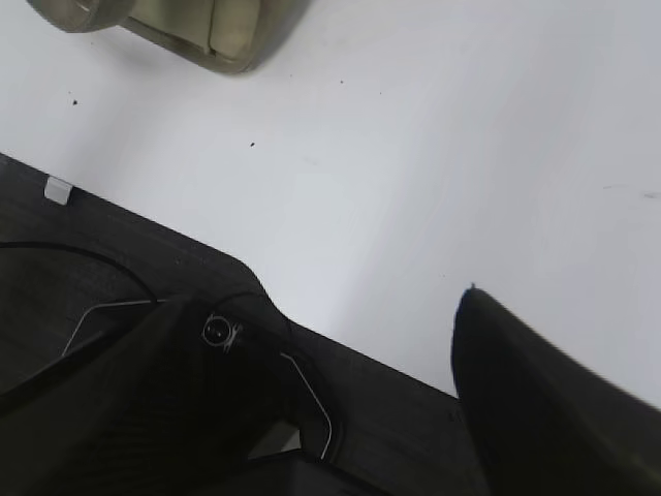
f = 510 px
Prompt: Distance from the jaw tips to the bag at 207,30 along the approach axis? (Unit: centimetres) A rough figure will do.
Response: 32 centimetres

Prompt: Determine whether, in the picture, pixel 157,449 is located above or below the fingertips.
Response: Below

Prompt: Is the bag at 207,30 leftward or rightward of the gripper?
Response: Left

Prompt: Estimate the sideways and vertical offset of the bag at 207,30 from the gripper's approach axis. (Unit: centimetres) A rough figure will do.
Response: Left by 8 centimetres and up by 5 centimetres

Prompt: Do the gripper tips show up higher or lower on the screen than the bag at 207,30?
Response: Lower

